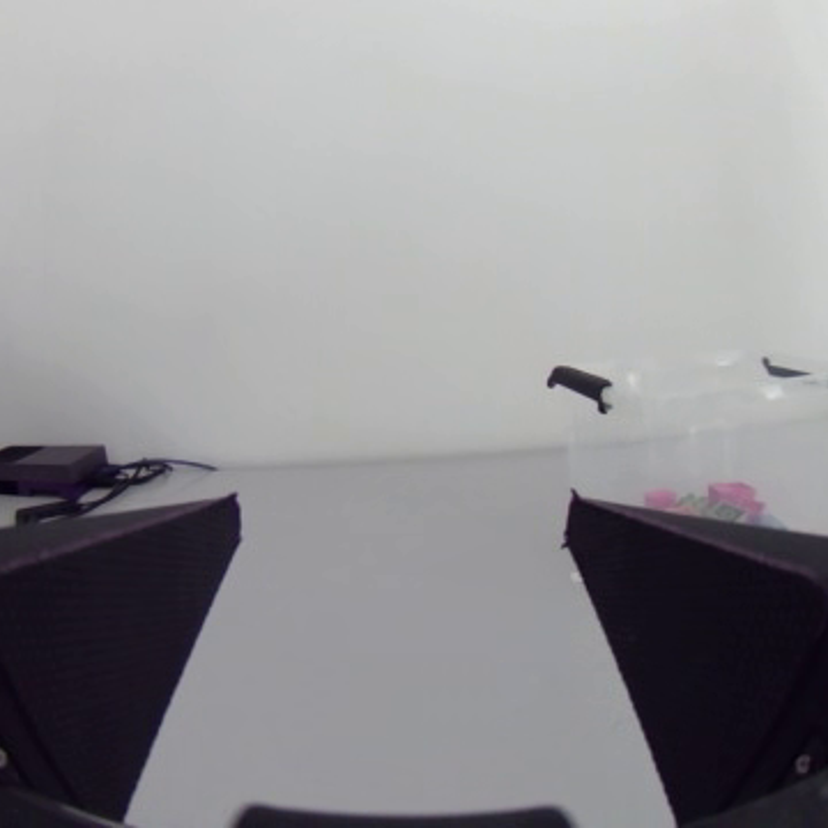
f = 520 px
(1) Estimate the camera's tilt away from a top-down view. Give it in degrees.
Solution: 77
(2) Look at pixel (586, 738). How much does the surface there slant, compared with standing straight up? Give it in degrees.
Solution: 90
